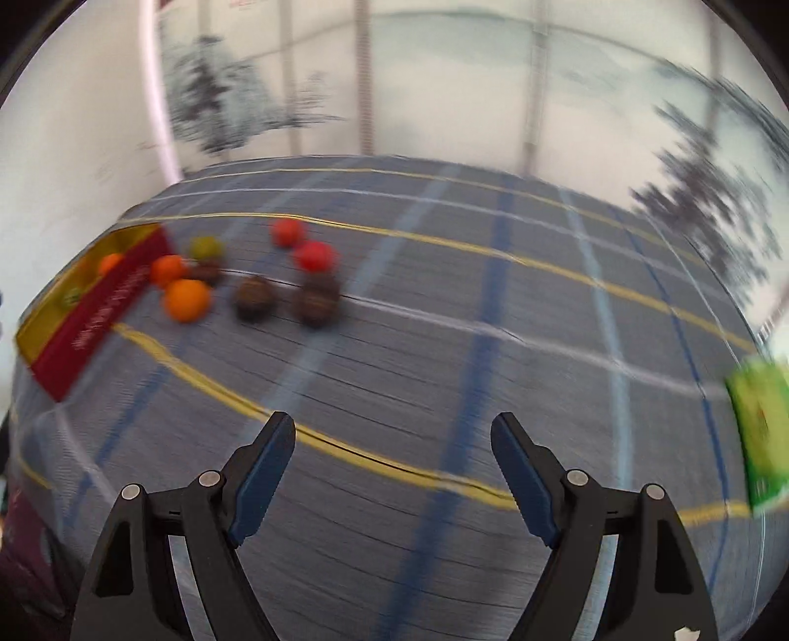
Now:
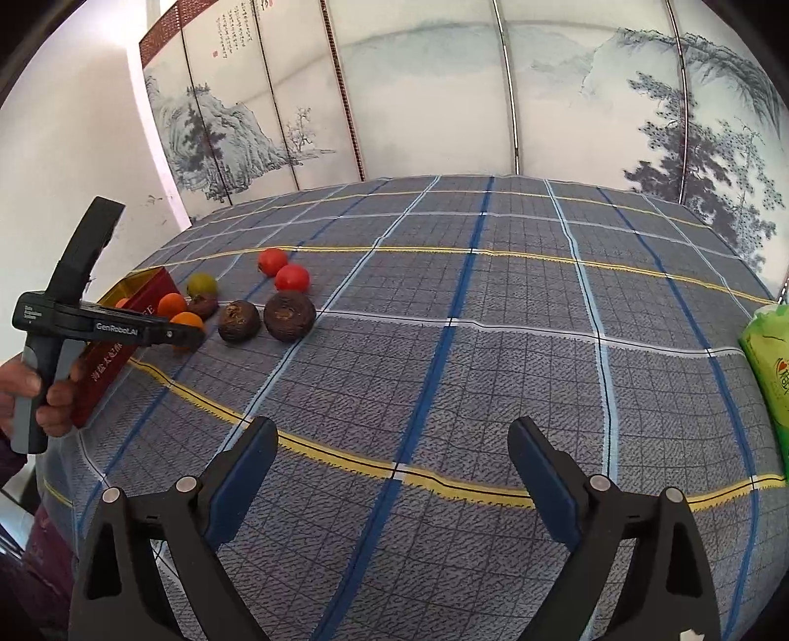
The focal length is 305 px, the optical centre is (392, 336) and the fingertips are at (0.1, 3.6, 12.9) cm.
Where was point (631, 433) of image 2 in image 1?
[639, 455]
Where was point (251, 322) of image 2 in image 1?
[268, 300]
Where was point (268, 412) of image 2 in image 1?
[291, 407]
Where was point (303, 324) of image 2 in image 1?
[331, 310]
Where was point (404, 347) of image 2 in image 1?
[438, 349]
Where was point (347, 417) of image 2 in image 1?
[383, 419]
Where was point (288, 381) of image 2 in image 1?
[313, 373]
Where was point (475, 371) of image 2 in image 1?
[509, 383]
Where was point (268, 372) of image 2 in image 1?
[290, 360]
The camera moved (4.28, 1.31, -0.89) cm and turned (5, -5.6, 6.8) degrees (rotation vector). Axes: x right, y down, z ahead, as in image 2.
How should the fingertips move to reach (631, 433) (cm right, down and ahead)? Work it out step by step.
Same point in image 1: (639, 455)
Lens distortion: too large to triangulate
Depth ≈ 11.6 cm
Right of the camera ≈ 12.5 cm
Down from the camera ≈ 5.1 cm
Offset = (right, down, depth) - fingertips = (12.5, 5.1, 11.6) - (0.1, 3.6, 12.9) = (12.4, 1.5, -1.3) cm
Between the fingers? no
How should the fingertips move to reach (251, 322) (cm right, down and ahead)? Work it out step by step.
Same point in image 1: (268, 300)
Lens distortion: too large to triangulate
Depth ≈ 22.9 cm
Right of the camera ≈ -11.5 cm
Down from the camera ≈ -1.1 cm
Offset = (right, down, depth) - fingertips = (-11.5, -1.1, 22.9) - (0.1, 3.6, 12.9) = (-11.6, -4.7, 10.0) cm
Between the fingers? no
